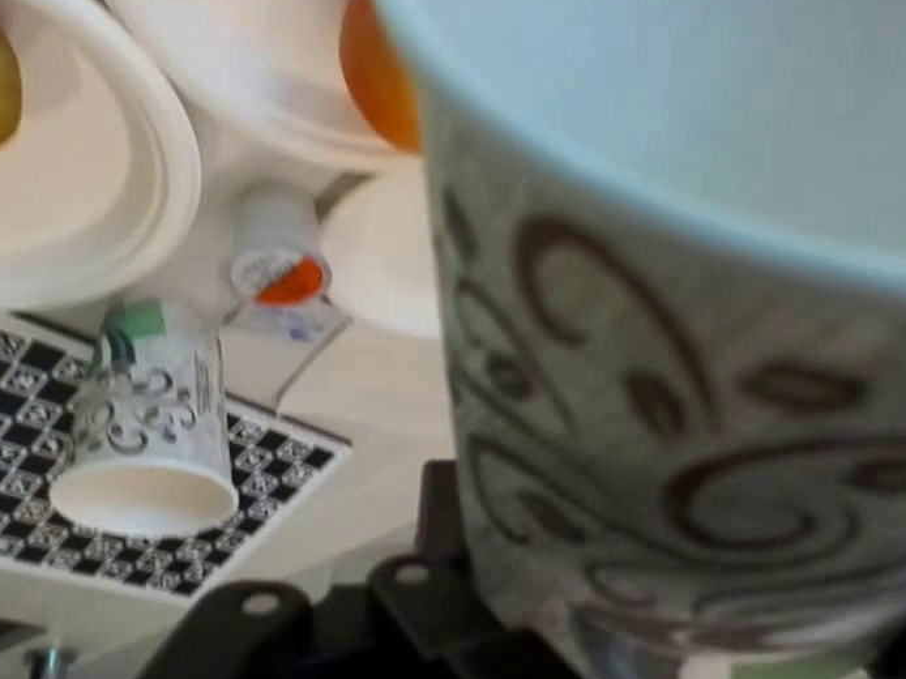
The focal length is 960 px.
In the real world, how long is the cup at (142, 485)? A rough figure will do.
13cm
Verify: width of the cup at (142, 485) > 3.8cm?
yes
